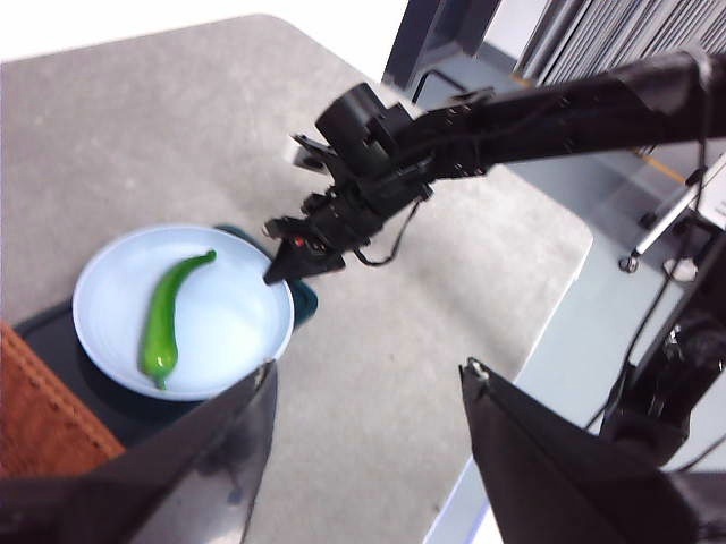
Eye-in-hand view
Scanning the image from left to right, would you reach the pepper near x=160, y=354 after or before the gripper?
Before
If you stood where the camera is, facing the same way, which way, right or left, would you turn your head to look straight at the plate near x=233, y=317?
Left
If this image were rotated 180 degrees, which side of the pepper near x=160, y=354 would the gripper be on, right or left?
Left
